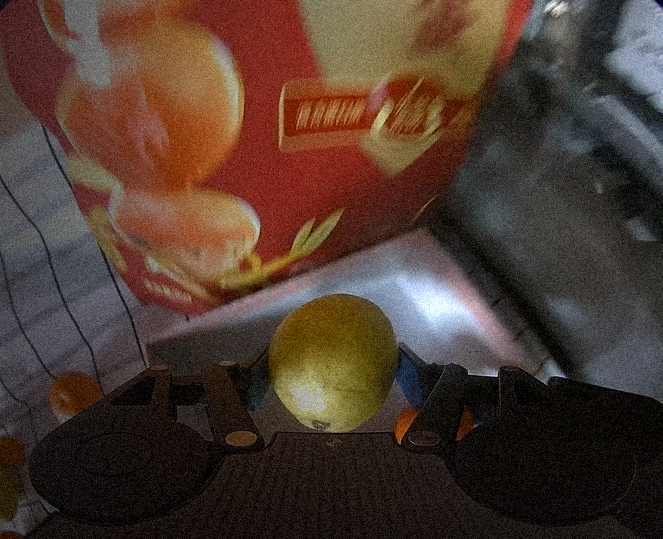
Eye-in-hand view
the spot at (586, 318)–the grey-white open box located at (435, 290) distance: 12 cm
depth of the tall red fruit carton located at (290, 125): 10 cm
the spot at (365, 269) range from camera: 18 cm
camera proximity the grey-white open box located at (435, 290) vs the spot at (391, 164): the spot at (391, 164)
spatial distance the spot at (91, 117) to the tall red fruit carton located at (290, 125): 7 cm
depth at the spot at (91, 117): 7 cm
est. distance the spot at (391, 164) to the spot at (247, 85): 8 cm
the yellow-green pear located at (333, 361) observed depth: 11 cm
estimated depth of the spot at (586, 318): 17 cm
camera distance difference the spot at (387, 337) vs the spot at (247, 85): 4 cm
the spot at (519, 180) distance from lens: 19 cm
